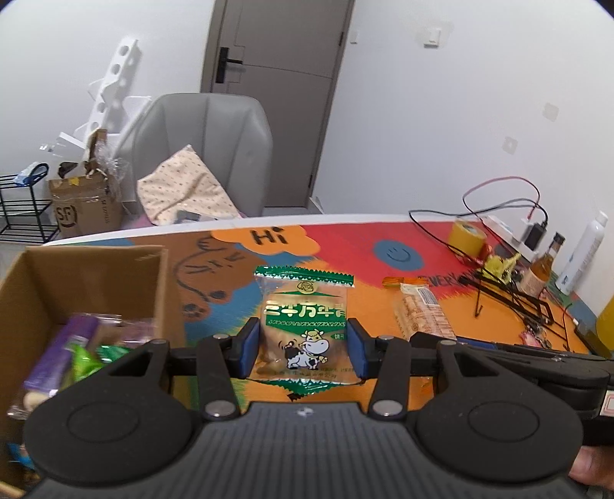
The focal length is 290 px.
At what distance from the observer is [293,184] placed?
2.102 m

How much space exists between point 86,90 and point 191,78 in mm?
680

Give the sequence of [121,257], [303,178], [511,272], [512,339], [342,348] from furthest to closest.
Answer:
[303,178] > [511,272] > [512,339] > [121,257] > [342,348]

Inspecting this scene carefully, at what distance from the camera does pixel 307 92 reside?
5.559ft

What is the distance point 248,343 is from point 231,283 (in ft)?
0.793

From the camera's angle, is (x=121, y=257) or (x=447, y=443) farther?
(x=121, y=257)

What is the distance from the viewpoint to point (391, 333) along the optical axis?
12.80 inches

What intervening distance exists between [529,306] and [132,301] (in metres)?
0.627

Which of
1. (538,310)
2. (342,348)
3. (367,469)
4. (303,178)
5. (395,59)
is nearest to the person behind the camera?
(367,469)

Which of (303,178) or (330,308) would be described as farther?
(303,178)

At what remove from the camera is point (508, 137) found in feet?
2.342

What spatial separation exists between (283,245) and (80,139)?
159.7 centimetres

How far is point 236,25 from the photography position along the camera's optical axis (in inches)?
49.44

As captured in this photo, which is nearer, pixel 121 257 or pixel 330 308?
pixel 330 308

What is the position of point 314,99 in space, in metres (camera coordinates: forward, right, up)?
(1.740, 0.069, 1.066)

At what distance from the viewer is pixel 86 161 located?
3.905 ft

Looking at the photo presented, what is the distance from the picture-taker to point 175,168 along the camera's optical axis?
828 mm

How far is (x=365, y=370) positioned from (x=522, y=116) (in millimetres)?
1007

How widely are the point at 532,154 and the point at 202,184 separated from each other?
3.556 ft

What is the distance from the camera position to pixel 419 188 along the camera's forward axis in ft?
3.794

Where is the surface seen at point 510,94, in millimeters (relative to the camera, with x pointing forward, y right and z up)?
(658, 699, 548)

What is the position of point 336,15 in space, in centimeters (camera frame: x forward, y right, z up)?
(138.2, 21.8, 160.3)

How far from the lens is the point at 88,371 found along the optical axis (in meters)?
0.142
